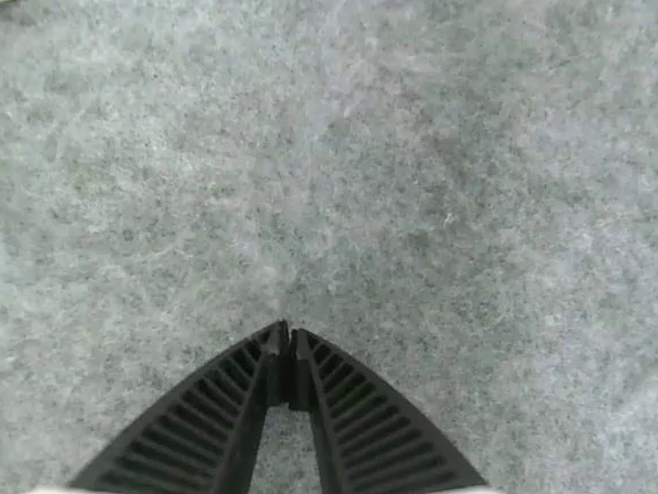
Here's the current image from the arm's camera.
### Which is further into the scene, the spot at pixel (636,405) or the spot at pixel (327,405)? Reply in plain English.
Depth comparison of the spot at pixel (636,405) and the spot at pixel (327,405): the farther is the spot at pixel (636,405).

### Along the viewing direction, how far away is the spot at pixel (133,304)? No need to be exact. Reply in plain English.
The distance between the camera and the spot at pixel (133,304) comes out to 5 in.

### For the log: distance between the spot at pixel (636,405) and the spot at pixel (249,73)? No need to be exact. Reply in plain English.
The direct distance between the spot at pixel (636,405) and the spot at pixel (249,73) works out to 5 in.

